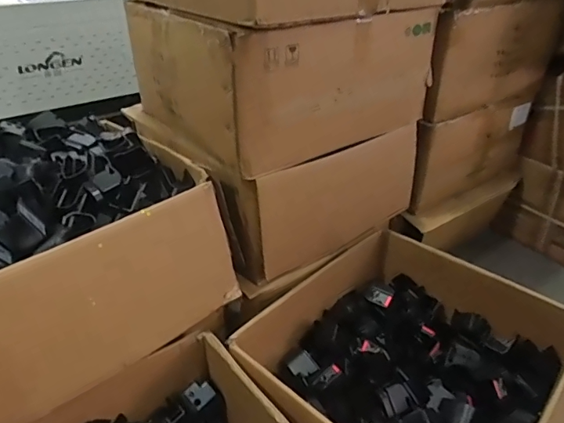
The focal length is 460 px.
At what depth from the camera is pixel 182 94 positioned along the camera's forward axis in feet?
3.236

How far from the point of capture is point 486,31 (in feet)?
3.837

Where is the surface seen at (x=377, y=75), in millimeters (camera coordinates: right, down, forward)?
(213, -304, 1030)

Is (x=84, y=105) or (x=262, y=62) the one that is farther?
(x=84, y=105)

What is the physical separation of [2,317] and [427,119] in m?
1.048

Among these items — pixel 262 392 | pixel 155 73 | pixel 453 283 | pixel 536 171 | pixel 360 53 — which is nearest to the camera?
pixel 262 392

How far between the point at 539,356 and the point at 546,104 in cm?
85.7

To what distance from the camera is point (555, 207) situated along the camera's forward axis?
165.0 centimetres

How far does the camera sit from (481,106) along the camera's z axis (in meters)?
1.360

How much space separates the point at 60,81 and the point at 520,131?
81.61 inches

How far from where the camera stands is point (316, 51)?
88.6 cm

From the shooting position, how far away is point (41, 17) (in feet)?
6.946

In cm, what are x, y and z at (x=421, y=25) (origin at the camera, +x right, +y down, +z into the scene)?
(31.5, -41.9, 103.6)

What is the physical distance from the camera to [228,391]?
971mm

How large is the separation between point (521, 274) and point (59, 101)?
2.241m

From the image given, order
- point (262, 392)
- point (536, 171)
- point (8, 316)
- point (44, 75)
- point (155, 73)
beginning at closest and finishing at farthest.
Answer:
point (8, 316) < point (262, 392) < point (155, 73) < point (536, 171) < point (44, 75)

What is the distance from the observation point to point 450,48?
3.846 feet

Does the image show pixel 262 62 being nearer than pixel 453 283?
Yes

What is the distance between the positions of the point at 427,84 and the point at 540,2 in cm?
41.2

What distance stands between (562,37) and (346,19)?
0.821m

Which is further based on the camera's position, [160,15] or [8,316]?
[160,15]

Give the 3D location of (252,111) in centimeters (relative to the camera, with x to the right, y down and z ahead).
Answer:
(-5.5, -18.9, 87.7)

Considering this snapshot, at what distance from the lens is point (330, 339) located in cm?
120.1
